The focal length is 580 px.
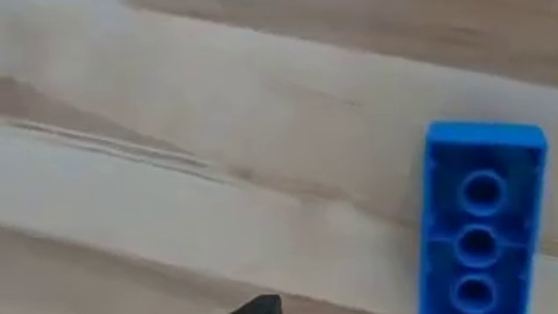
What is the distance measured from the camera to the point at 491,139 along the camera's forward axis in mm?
150

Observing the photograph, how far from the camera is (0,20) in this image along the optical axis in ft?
0.696

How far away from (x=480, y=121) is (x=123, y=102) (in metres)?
0.119

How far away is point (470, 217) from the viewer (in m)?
0.155

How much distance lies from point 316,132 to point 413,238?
4.8 cm

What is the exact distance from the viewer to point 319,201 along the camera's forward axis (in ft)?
0.642

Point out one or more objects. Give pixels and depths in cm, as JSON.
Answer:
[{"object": "blue brick", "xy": [479, 258], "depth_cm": 15.5}]

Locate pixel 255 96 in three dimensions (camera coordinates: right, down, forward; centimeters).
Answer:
(-0.6, -1.9, 19.2)

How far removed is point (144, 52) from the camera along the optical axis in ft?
0.654

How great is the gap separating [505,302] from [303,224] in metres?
0.074

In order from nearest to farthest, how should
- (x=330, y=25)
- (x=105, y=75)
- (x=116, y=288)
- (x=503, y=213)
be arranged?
(x=503, y=213)
(x=330, y=25)
(x=105, y=75)
(x=116, y=288)

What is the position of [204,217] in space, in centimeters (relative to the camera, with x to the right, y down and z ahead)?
(-2.6, 2.2, 21.1)

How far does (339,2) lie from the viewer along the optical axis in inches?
6.90

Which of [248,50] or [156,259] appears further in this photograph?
[156,259]

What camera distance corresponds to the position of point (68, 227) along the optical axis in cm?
23.1

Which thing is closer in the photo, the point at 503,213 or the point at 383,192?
the point at 503,213

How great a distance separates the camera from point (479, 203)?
0.501 ft

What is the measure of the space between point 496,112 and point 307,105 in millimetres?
60
